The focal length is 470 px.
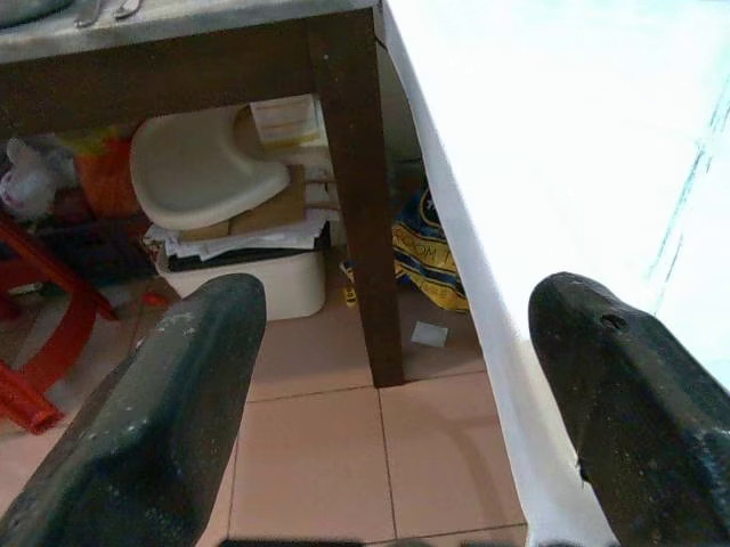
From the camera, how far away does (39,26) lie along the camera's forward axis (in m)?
0.391

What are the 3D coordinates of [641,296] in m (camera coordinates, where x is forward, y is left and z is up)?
(0.147, -0.087, -0.008)

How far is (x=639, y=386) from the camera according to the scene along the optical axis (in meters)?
0.065

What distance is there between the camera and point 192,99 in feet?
1.419

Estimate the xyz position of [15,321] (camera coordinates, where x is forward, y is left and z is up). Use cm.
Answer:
(106.2, 81.1, -11.2)

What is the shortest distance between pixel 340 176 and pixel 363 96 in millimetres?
100

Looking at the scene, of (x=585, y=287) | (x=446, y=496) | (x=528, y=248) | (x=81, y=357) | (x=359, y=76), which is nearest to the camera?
(x=585, y=287)

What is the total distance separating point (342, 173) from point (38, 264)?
75.9cm

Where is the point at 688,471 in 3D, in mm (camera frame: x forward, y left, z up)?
(58, -40, -25)

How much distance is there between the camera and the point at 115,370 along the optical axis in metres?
0.064

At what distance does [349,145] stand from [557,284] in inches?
16.62

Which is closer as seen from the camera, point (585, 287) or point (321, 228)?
point (585, 287)

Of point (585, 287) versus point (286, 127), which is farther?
point (286, 127)

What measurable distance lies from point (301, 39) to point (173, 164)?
0.609m

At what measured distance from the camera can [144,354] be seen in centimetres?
6.6

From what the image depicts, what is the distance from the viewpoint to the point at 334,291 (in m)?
1.080

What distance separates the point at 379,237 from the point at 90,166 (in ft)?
2.181

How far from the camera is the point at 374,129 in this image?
1.553 feet

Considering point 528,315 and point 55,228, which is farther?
point 55,228

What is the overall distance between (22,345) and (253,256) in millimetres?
571

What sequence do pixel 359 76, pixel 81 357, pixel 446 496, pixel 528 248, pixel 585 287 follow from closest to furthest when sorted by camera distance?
pixel 585 287, pixel 528 248, pixel 359 76, pixel 446 496, pixel 81 357

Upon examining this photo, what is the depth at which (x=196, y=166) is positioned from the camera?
91.5 centimetres

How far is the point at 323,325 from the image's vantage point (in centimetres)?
101.9
